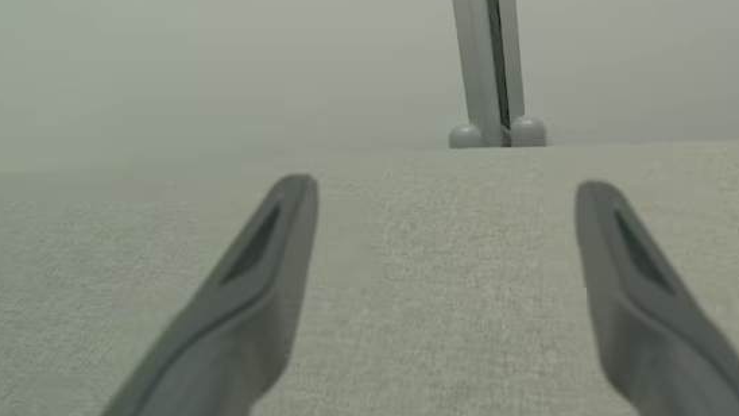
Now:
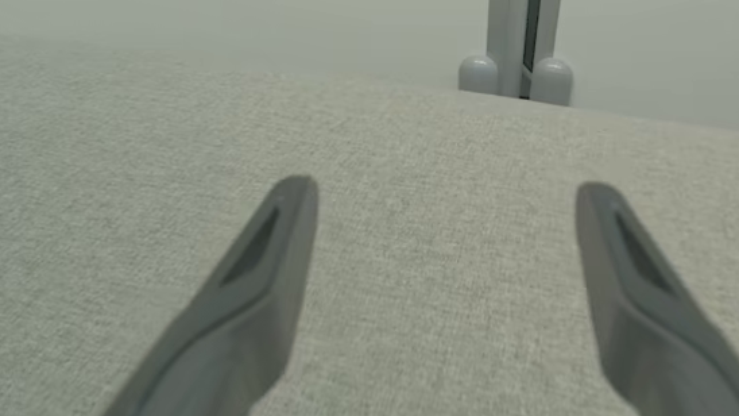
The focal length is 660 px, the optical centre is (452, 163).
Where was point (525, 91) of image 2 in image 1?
[507, 144]
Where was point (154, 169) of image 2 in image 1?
[233, 234]
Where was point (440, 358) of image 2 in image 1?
[450, 310]
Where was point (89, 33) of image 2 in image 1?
[130, 161]
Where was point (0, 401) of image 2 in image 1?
hidden
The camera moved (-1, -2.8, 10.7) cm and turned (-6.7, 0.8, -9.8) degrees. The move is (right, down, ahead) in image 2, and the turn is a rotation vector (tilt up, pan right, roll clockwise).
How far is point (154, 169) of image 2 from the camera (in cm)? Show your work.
Match in image 1: (233, 234)
Lens distortion: small
Corrected for the turn = (233, 234) rotated by (6.7, -0.8, 9.8) degrees = (221, 118)
Parallax in x = 221 - 154 = 67 px
Pixels from centre = 221 - 452 = -231 px
Depth = (focal length * move right - pixels from centre * move ahead) / parallax = (660 * (-1) - (-231) * 10.7) / 67 = (-660 - (-2471.7)) / 67 = 1811.7 / 67 = 27.0 cm
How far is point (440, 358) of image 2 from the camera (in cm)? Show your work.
Match in image 1: (450, 310)
Lens distortion: small
Corrected for the turn = (450, 310) rotated by (6.7, -0.8, 9.8) degrees = (423, 228)
Parallax in y = 228 - 358 = -130 px
Pixels from centre = 228 - 163 = 65 px
Depth = (focal length * move down - pixels from centre * move ahead) / parallax = (660 * (-2.8) - 65 * 10.7) / (-130) = (-1848 - 695.5) / (-130) = -2543.5 / (-130) = 19.6 cm
